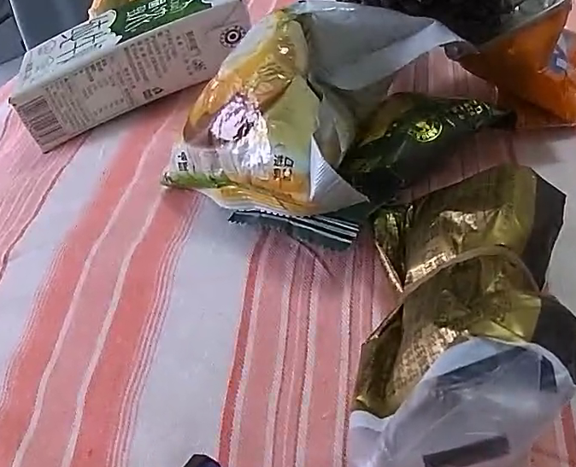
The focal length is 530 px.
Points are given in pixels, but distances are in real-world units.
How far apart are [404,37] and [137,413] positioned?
0.131 meters

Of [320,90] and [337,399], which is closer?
[337,399]

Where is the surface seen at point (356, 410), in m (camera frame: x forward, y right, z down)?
(0.093, 0.012, 0.033)

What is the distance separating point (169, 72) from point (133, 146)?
0.131ft

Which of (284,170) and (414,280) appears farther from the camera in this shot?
(284,170)

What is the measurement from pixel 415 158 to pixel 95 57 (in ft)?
0.527

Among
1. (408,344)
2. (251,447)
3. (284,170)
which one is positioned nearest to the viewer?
(408,344)

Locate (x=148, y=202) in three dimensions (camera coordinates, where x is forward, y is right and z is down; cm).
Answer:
(19.5, -5.4, -1.3)

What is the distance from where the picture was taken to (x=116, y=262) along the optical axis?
0.175 m

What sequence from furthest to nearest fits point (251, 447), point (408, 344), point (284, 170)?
point (284, 170) > point (251, 447) > point (408, 344)

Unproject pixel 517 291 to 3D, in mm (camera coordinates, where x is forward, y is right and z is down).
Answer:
(91, 43, 10)

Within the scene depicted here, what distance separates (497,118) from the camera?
0.530 feet

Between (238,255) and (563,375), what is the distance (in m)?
0.108

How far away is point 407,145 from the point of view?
0.153m

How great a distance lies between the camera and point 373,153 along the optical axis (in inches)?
6.22

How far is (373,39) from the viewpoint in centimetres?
15.1

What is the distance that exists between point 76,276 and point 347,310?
0.100 metres

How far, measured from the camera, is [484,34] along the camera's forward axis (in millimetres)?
150

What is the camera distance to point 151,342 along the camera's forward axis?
5.77 inches

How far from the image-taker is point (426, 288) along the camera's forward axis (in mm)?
104

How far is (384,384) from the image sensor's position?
0.093m

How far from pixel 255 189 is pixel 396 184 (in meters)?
0.041
